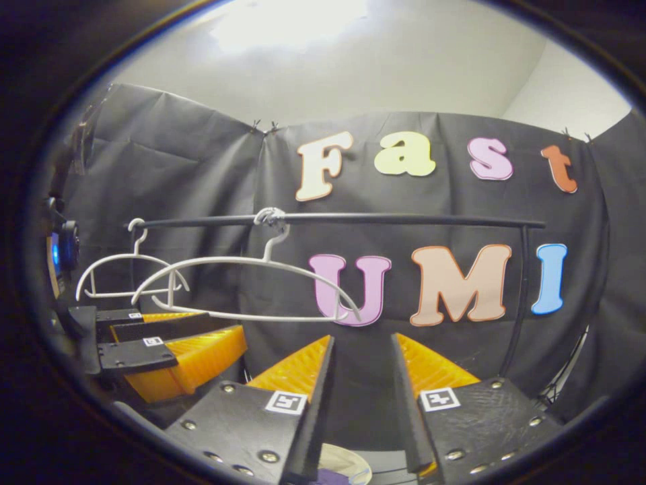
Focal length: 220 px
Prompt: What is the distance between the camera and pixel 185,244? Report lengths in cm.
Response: 65.3

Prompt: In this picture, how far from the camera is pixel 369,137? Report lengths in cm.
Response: 84.2

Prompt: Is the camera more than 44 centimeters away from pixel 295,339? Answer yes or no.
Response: Yes.

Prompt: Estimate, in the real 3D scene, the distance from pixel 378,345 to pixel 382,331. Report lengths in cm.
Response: 6.6

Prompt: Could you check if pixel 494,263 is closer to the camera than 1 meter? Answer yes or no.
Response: Yes.

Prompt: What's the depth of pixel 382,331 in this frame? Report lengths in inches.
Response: 26.6

